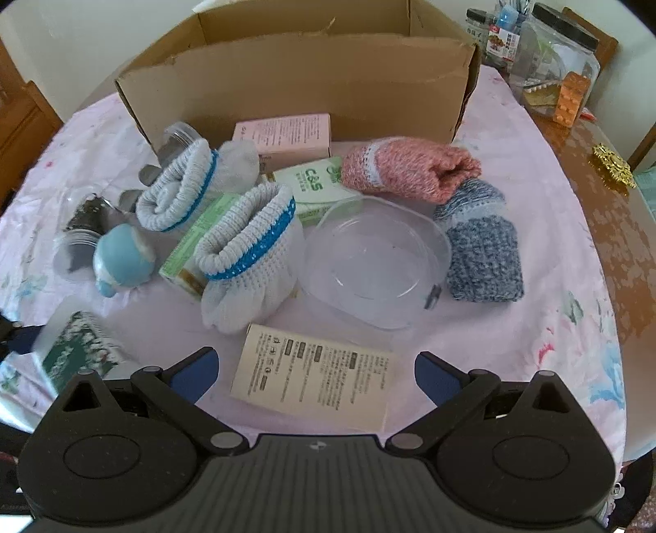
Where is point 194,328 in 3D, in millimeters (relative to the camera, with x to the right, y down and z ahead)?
(-79, 30, 185)

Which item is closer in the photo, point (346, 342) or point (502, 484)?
point (502, 484)

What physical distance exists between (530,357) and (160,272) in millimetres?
227

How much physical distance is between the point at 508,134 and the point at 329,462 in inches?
13.25

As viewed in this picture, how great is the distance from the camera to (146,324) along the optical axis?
189mm

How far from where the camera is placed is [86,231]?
180 mm

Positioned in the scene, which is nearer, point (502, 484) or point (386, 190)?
point (502, 484)

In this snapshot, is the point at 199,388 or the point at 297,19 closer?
the point at 199,388

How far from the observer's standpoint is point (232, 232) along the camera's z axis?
0.14 metres

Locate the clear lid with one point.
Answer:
[373, 263]

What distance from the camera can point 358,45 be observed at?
0.525 feet

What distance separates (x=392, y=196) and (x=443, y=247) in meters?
0.06

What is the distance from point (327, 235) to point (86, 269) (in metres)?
0.20

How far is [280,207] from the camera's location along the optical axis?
0.480 ft

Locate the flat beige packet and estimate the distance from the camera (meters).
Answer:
(312, 377), 0.143 meters

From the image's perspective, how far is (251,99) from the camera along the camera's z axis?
207 millimetres

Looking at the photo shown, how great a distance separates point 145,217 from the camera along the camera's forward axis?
17.2 cm

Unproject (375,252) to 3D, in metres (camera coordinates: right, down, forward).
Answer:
(0.037, -0.018, 0.190)

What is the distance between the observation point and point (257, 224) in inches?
5.62
